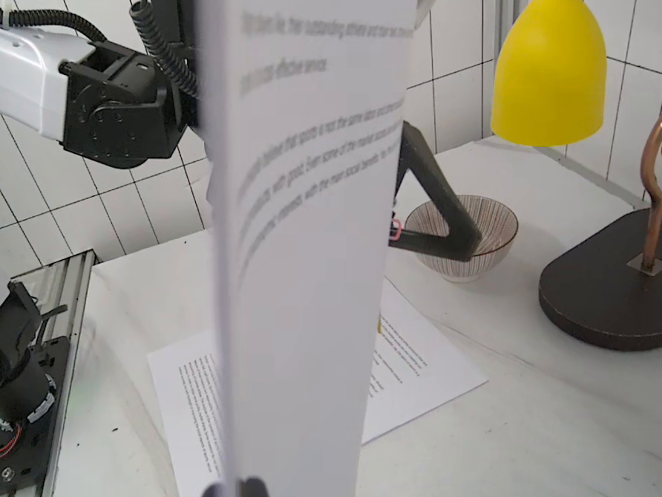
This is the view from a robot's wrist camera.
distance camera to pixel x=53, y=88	0.299 meters.
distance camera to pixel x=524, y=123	0.460 meters.
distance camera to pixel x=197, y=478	0.450 meters.
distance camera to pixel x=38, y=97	0.302 meters.
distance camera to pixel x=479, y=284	0.608 meters.
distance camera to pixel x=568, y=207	0.695 meters.
